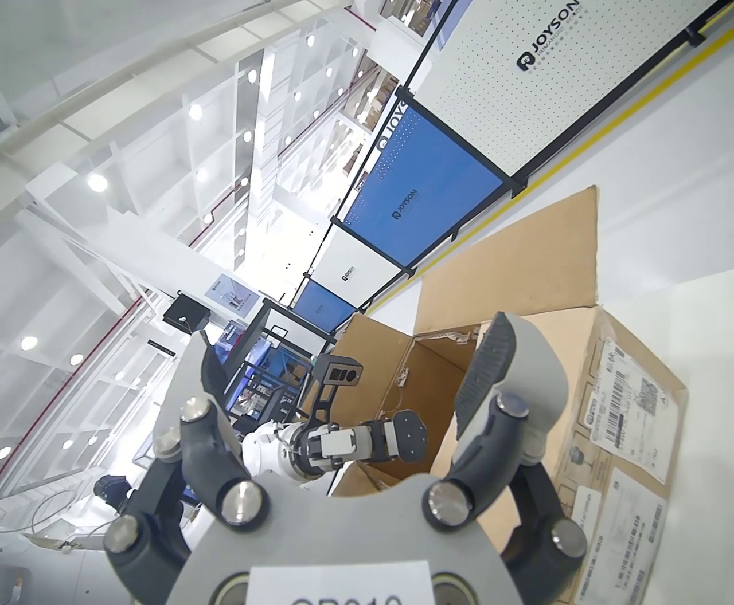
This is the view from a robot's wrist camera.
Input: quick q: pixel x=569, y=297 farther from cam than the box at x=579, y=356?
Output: yes
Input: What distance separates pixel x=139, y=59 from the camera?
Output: 330 cm
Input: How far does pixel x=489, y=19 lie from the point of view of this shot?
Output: 125 cm
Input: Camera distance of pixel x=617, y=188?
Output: 122 cm
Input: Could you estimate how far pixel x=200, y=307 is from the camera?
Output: 317 cm
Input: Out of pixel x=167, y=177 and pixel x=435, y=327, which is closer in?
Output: pixel x=435, y=327
